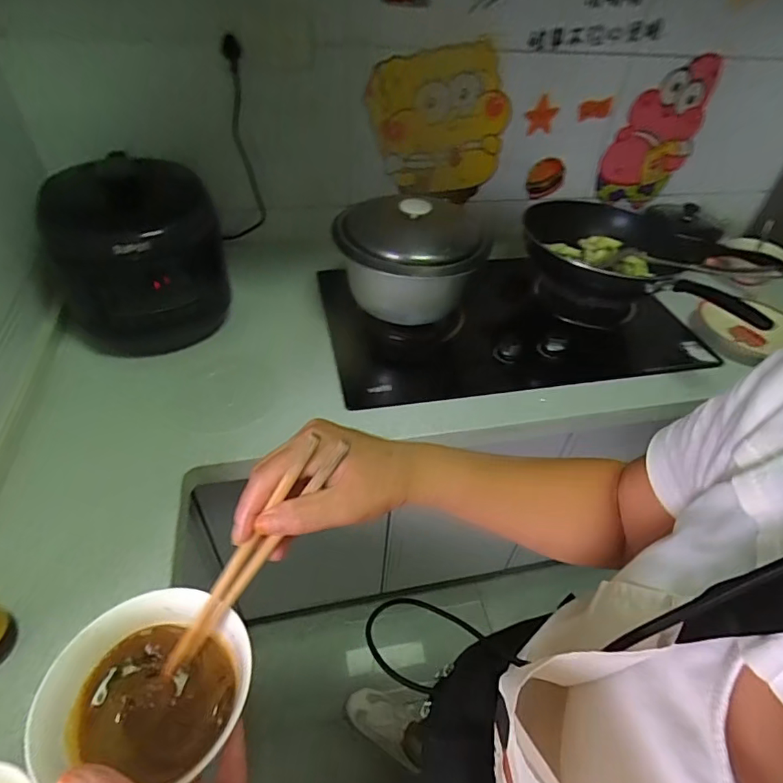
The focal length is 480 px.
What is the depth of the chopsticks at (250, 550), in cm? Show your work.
Opposite edges: (331, 446), (169, 678)
Actual size ≈ 18.7 cm
Size in the image = √((331 - 169)² + (678 - 446)²) = 283 px
Distance = focal length × actual size / size in the image = 480 × 18.7 / 283 = 31.7 cm
